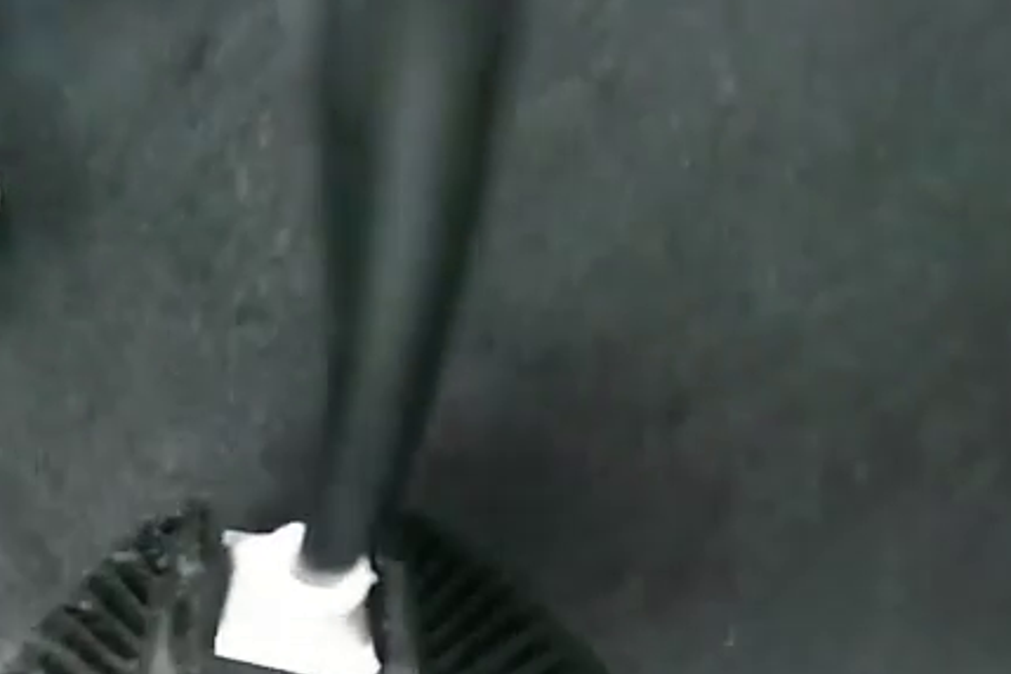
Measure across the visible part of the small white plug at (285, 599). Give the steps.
Actual size ≈ 1.6 cm
Edge pixels: (226, 594), (364, 607)
Size in the image = √((364 − 226)² + (607 − 594)²) = 139 px
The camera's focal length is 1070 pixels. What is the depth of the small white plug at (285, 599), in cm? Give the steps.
Distance from the camera = focal length × actual size ÷ size in the image = 1070 × 1.6 ÷ 139 = 12.3 cm
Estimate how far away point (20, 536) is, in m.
0.140
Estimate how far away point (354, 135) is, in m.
0.115
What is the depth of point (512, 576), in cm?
14.1
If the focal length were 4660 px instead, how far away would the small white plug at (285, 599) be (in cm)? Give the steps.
Distance from the camera = focal length × actual size ÷ size in the image = 4660 × 1.6 ÷ 139 = 53.6 cm
